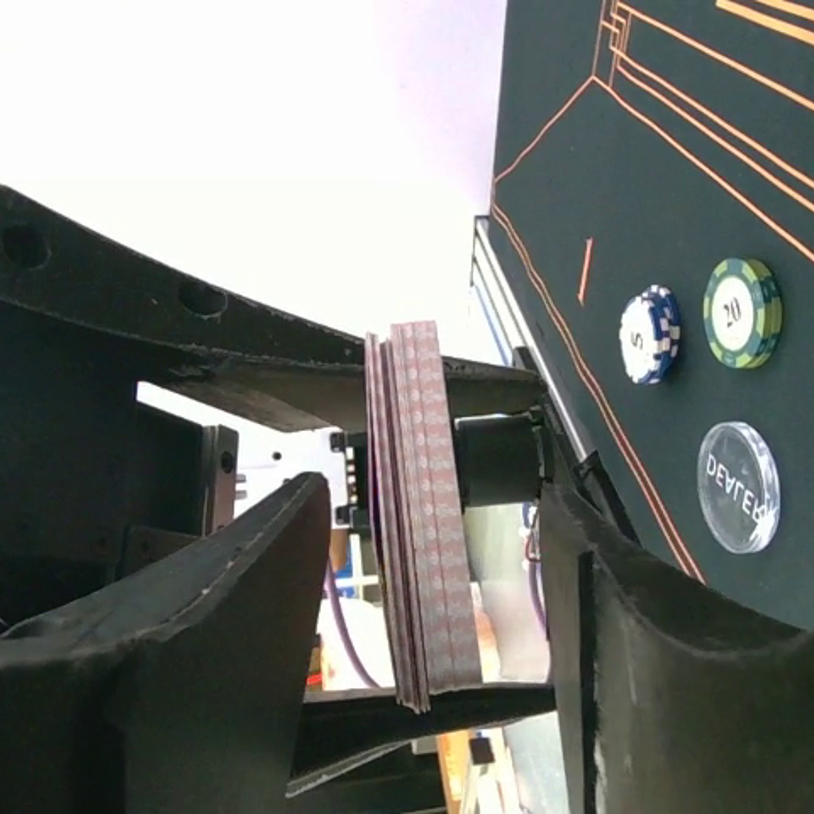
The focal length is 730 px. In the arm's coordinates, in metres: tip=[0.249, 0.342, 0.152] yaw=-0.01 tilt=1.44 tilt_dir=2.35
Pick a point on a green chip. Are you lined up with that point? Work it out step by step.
Green chip: pixel (741, 312)
Spot straight below the gripper: (431, 490)
Gap right in the picture ≈ -0.096 m, ignoring height (the point only appears right of the landing spot because of the viewpoint)
Gap up in the picture ≈ 0.038 m
Picture right, in the arm's axes = (cos(yaw), sin(yaw)) = (cos(-0.01), sin(-0.01)) = (1.000, -0.010)
Picture up, in the arm's axes = (-sin(yaw), cos(yaw)) = (0.010, 1.000)
Move = gap right * picture right + gap up * picture up = -0.096 * (1.000, -0.010) + 0.038 * (0.010, 1.000) = (-0.096, 0.039) m
New position = tip + move = (0.249, 0.342) + (-0.096, 0.039) = (0.153, 0.381) m
Distance to move = sqrt((-0.096)^2 + 0.039^2) = 0.104 m
Lined up (within 0.02 m)? 0.104 >= 0.02, so no
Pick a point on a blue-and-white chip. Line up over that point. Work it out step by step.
Blue-and-white chip: pixel (652, 334)
Spot straight below the gripper: (431, 490)
Gap right in the picture ≈ -0.158 m, ignoring height (the point only appears right of the landing spot because of the viewpoint)
Gap up in the picture ≈ 0.029 m
Picture right, in the arm's axes = (cos(yaw), sin(yaw)) = (cos(-0.01), sin(-0.01)) = (1.000, -0.010)
Picture up, in the arm's axes = (-sin(yaw), cos(yaw)) = (0.010, 1.000)
Move = gap right * picture right + gap up * picture up = -0.158 * (1.000, -0.010) + 0.029 * (0.010, 1.000) = (-0.158, 0.031) m
New position = tip + move = (0.249, 0.342) + (-0.158, 0.031) = (0.091, 0.373) m
Distance to move = sqrt((-0.158)^2 + 0.031^2) = 0.161 m
Already lined up (within 0.02 m)? 0.161 >= 0.02, so no
